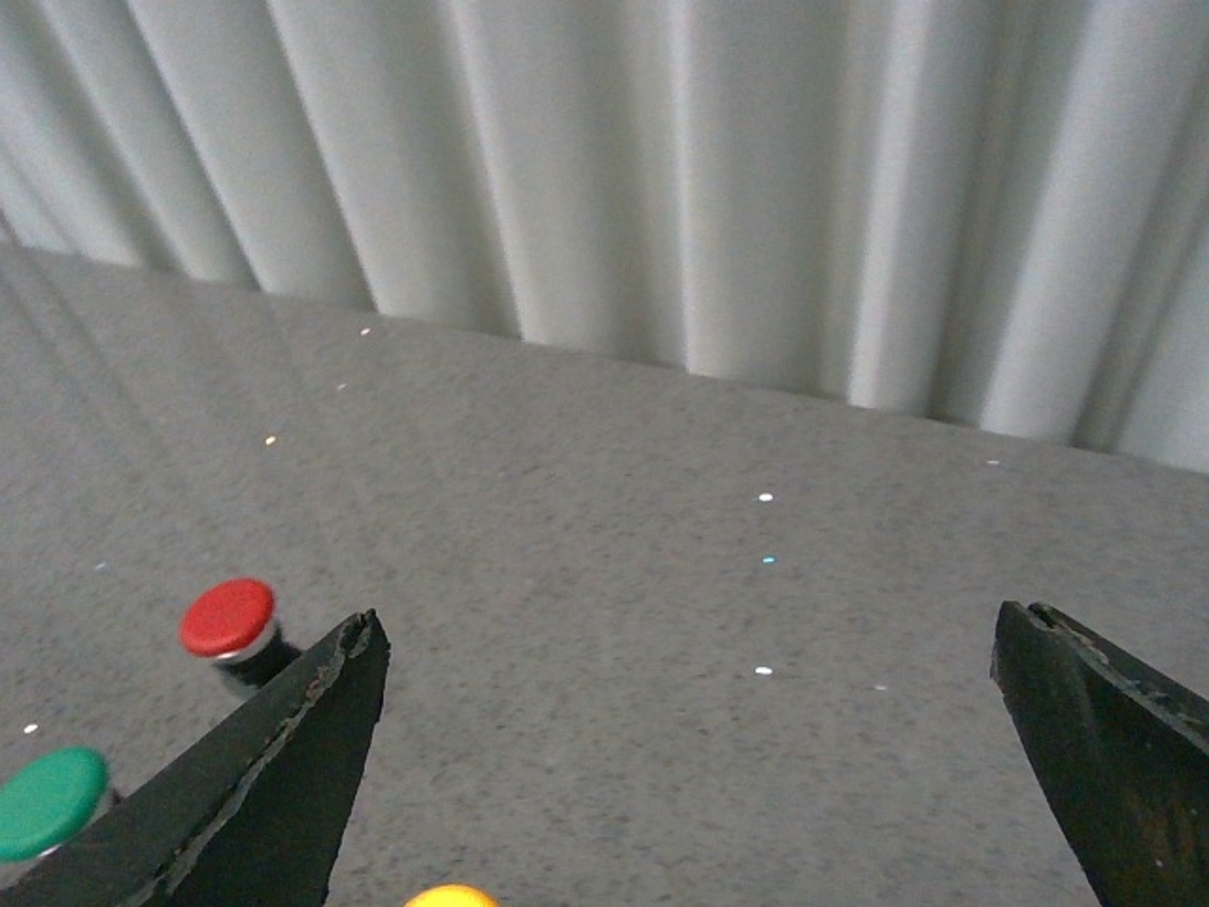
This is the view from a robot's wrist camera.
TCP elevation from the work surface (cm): 23
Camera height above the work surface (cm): 31
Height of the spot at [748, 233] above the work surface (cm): 11
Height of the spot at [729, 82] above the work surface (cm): 20
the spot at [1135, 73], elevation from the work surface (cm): 21
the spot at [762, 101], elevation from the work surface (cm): 19
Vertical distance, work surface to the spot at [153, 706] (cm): 0
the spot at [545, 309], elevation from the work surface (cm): 3
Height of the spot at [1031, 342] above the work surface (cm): 6
